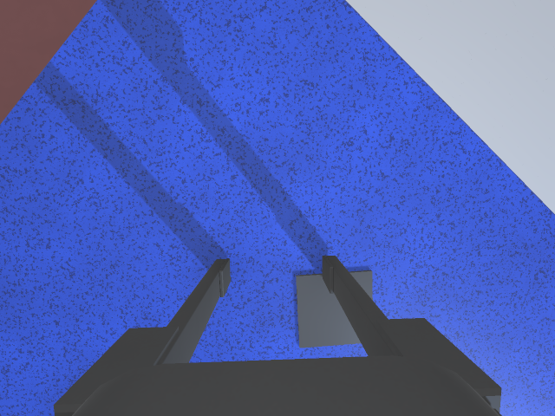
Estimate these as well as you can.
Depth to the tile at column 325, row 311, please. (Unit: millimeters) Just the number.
170
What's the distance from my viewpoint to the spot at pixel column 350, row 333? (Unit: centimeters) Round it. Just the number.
17
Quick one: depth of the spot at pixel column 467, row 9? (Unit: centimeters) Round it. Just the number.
84
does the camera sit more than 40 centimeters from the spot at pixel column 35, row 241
No
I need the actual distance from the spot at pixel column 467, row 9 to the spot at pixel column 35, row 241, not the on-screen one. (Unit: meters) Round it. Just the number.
1.28
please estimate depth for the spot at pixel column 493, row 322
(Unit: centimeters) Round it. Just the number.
18
